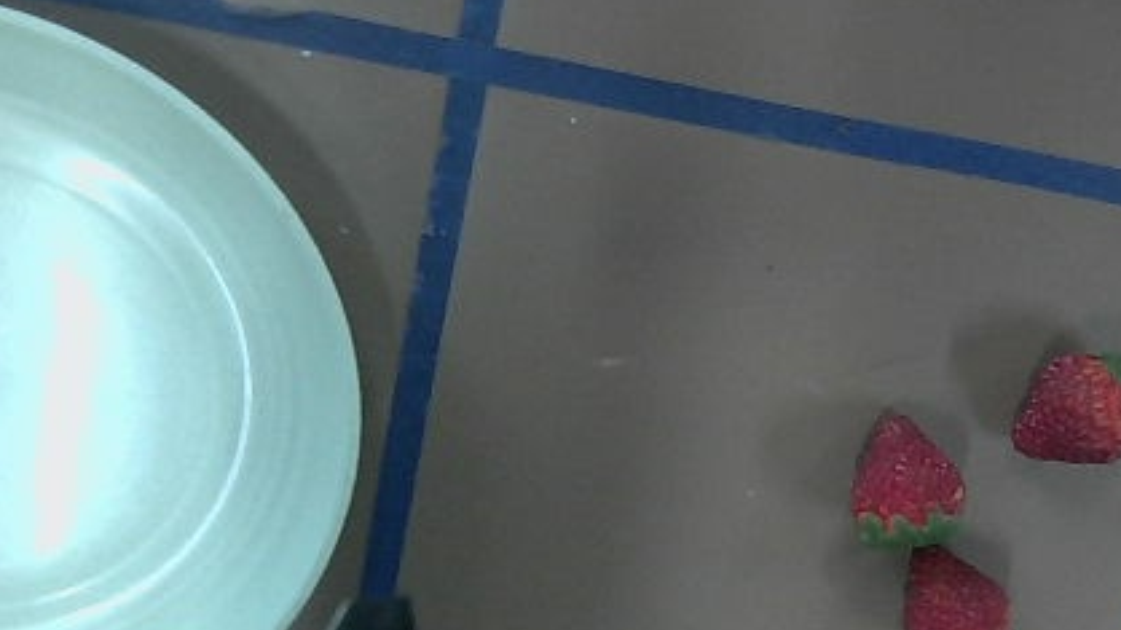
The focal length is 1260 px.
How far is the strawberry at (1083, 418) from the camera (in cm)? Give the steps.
Real span ≈ 3.0 cm
Opposite edges: (1083, 355), (1083, 462)
Span in the image = 462 - 355 = 107 px
Depth = focal length * real span / span in the image = 1260 * 3.0 / 107 = 35.3 cm
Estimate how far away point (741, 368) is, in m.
0.349
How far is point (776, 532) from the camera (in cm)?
36.5
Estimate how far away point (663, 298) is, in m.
0.340
